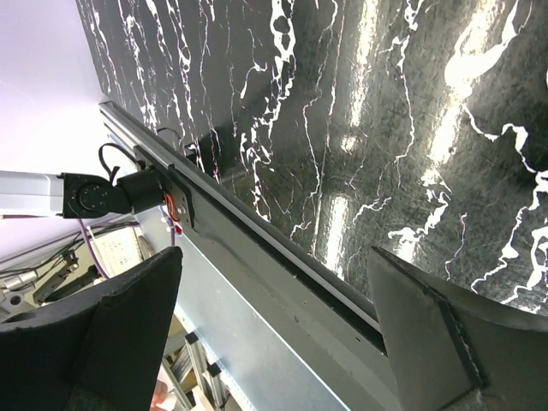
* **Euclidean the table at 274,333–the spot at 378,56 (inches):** 14.2
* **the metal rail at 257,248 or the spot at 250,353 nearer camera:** metal rail at 257,248
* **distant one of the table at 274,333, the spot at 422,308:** table at 274,333
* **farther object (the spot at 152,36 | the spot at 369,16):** spot at 152,36
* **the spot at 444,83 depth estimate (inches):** 6.3
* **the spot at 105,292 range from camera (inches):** 3.6
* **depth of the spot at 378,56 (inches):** 7.1
